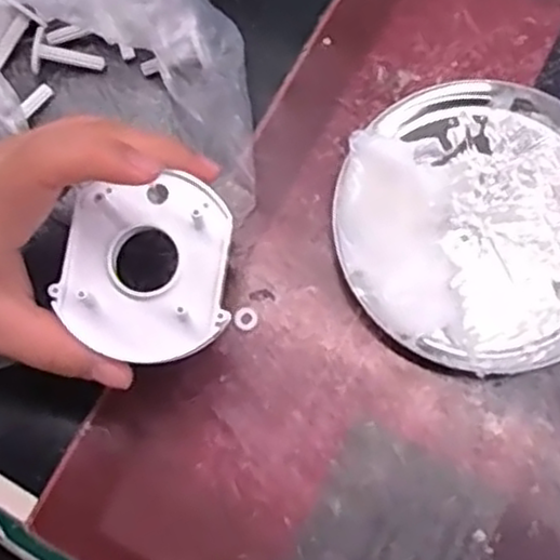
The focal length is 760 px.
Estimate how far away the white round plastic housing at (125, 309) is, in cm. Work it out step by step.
Edge pixels: (163, 172), (161, 364)
Physical span ≈ 6.9 cm
Apparent span = √((163 - 161)² + (364 - 172)²) = 192 px
Depth = focal length × physical span / apparent span = 760 × 6.9 / 192 = 27.3 cm
